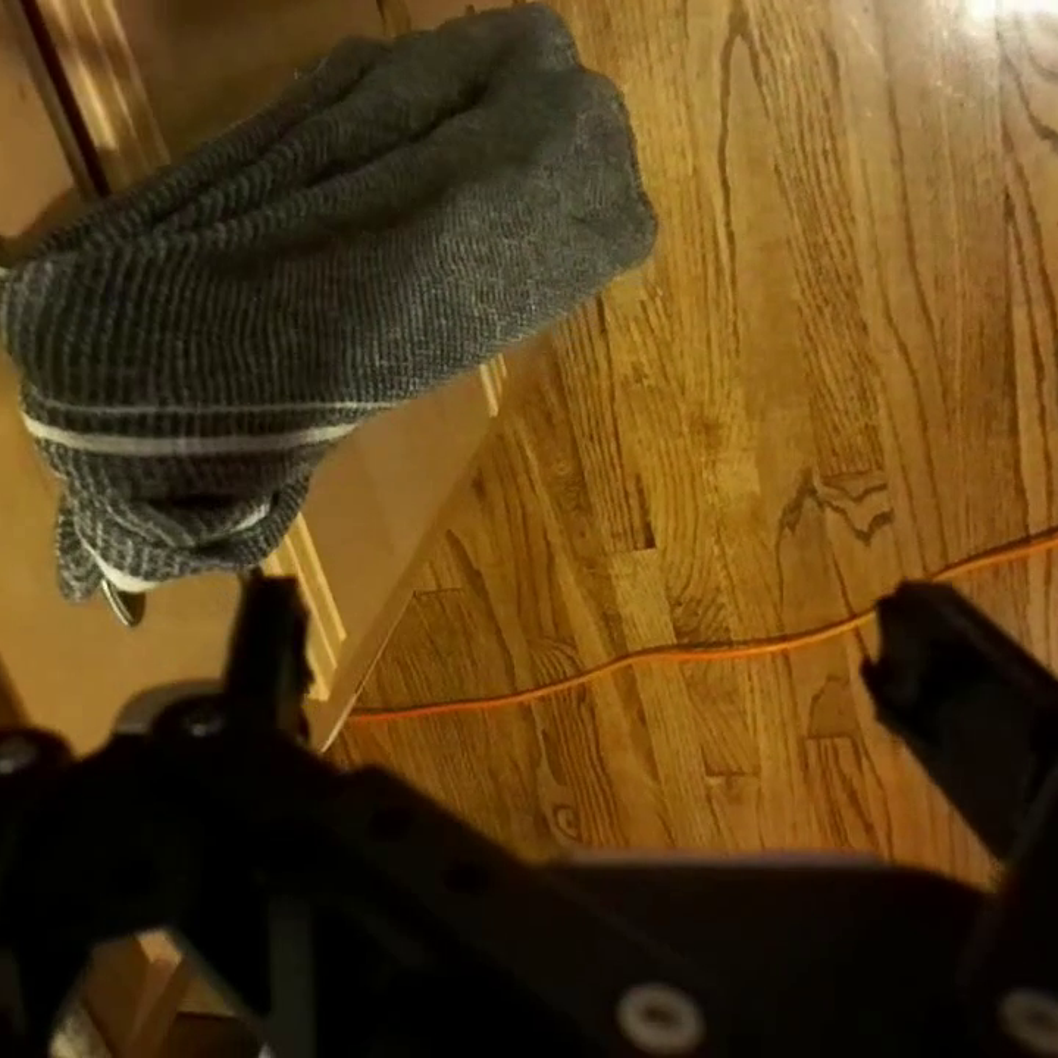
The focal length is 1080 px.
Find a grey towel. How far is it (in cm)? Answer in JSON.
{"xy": [404, 218], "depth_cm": 37.1}
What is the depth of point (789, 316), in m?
1.001
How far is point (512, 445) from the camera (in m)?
1.145
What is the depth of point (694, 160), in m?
0.960
